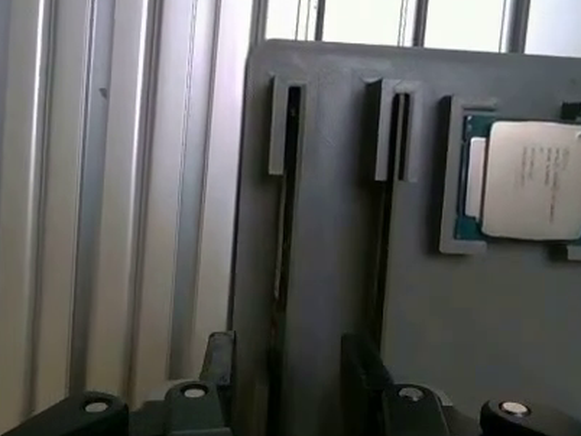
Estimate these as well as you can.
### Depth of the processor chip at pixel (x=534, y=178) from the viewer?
About 208 millimeters

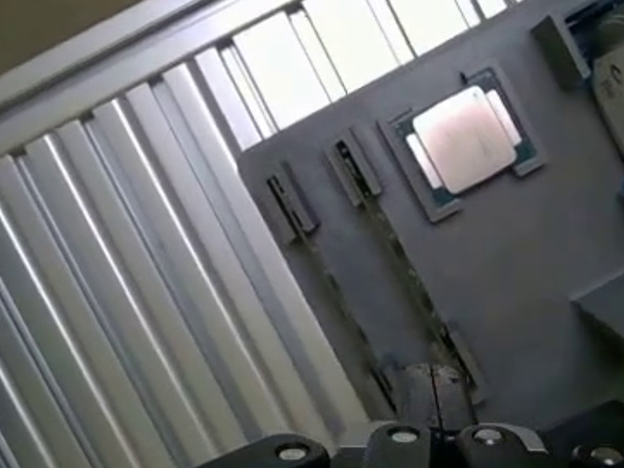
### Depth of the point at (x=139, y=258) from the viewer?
About 360 millimeters

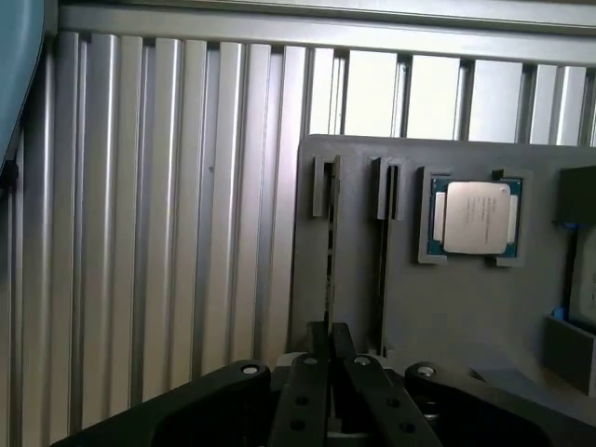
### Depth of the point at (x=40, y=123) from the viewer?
About 230 millimeters

